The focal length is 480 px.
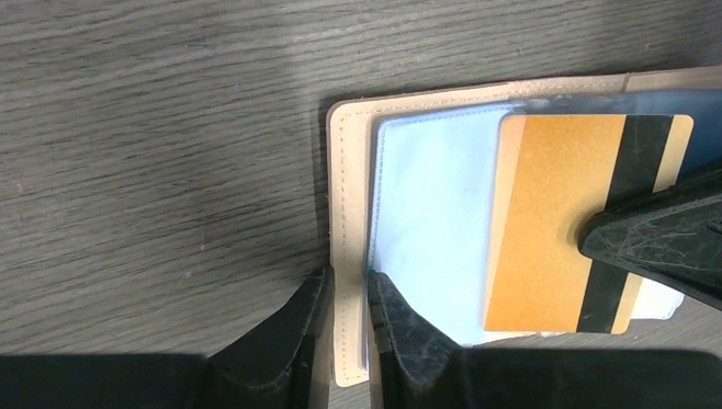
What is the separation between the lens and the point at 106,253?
0.122 m

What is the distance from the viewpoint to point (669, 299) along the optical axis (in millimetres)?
190

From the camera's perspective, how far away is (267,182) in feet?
0.428

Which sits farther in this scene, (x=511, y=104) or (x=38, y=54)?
(x=511, y=104)

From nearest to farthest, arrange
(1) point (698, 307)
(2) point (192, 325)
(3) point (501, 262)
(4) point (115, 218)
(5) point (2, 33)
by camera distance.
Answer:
(5) point (2, 33), (4) point (115, 218), (2) point (192, 325), (3) point (501, 262), (1) point (698, 307)

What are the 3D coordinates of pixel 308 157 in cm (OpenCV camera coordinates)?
(-1.5, -1.3, 13.2)

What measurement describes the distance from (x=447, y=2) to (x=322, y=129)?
48 millimetres

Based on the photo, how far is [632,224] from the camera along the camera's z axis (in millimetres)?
147

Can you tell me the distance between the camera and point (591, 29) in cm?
15.1

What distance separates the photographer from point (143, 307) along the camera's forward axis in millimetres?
131

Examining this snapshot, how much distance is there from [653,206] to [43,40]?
0.167 metres

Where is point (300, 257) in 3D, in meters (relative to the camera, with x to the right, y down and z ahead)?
(-0.019, 0.016, 0.144)

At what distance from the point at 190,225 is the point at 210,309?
2.9 centimetres

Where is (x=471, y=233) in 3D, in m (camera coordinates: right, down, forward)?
(0.036, 0.009, 0.156)

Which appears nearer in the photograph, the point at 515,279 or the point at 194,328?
the point at 194,328

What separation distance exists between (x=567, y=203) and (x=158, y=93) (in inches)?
4.94

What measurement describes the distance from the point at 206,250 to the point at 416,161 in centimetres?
6.5

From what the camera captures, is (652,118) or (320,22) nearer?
(320,22)

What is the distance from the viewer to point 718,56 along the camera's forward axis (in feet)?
0.584

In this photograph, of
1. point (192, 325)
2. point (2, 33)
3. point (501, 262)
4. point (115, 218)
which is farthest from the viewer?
point (501, 262)

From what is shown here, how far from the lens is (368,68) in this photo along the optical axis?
129 millimetres

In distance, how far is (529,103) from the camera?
0.148 meters

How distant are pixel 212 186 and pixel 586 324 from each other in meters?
0.140
